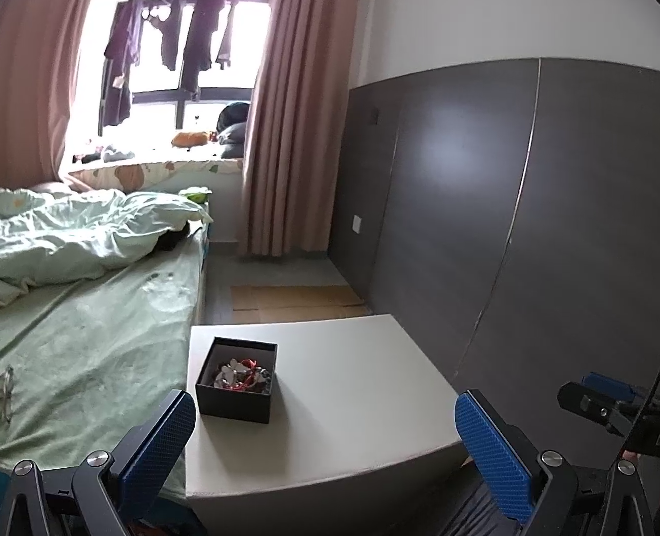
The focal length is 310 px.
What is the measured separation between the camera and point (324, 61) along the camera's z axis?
1.601 metres

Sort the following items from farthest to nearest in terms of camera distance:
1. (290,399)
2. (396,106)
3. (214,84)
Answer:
(214,84) → (396,106) → (290,399)

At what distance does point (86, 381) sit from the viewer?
0.370m

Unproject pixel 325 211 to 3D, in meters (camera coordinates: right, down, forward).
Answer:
(-0.029, -0.370, 2.009)

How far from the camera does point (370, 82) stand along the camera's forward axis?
1.591 meters

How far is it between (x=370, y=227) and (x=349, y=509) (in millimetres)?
1354

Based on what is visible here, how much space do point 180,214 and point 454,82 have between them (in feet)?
3.492

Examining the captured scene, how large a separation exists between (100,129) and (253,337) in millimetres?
2806

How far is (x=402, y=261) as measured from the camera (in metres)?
1.298

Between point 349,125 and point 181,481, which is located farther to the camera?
point 349,125

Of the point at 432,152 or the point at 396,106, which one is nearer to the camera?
the point at 432,152

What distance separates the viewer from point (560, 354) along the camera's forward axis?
0.577m

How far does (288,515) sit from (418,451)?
0.673 feet

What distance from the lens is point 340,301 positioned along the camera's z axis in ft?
5.446

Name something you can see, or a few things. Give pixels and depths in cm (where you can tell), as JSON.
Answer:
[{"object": "dark grey wall panel", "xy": [523, 212], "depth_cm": 70.9}, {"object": "rumpled duvet", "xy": [32, 252]}, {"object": "white table", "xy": [351, 404], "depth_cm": 44.6}, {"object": "small black open box", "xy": [235, 380], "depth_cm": 41.8}]

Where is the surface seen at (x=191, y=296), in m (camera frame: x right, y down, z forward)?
(-0.339, 0.064, 0.713)

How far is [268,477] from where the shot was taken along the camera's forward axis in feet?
1.004

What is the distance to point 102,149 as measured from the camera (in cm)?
178.1
